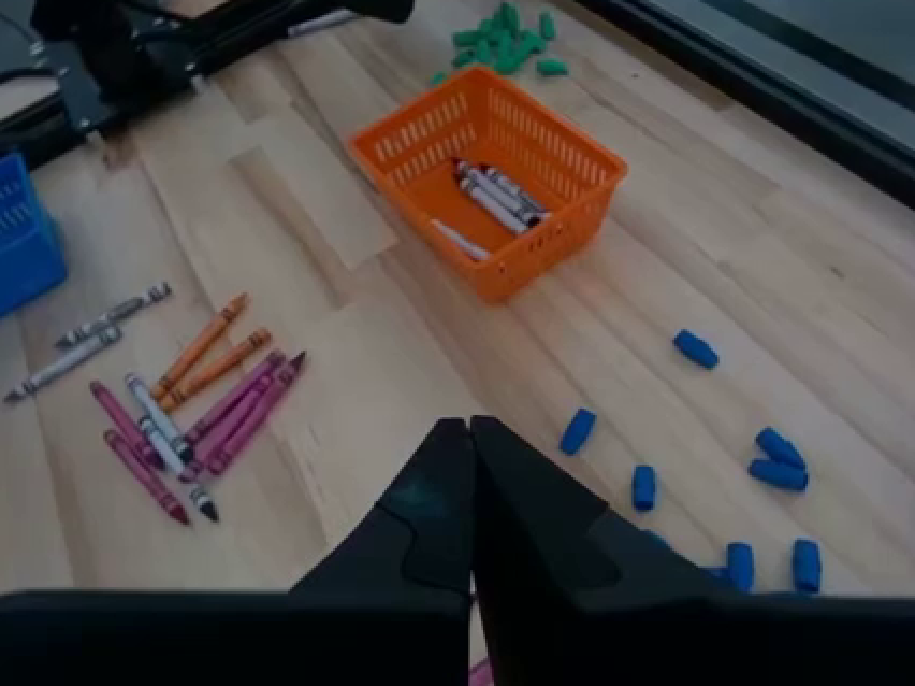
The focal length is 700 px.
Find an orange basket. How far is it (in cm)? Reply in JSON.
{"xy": [473, 119], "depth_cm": 50.6}
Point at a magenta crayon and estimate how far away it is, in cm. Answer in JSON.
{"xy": [222, 459], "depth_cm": 41.3}
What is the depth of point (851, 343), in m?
0.369
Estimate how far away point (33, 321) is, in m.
0.525
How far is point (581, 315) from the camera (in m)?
0.418
